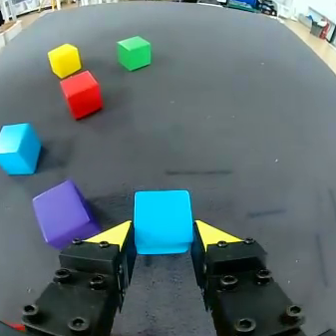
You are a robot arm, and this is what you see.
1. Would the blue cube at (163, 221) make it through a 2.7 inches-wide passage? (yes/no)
yes
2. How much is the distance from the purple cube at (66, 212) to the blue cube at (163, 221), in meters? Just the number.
0.05
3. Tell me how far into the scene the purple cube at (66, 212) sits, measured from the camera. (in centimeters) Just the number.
10
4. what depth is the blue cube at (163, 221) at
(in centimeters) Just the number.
10
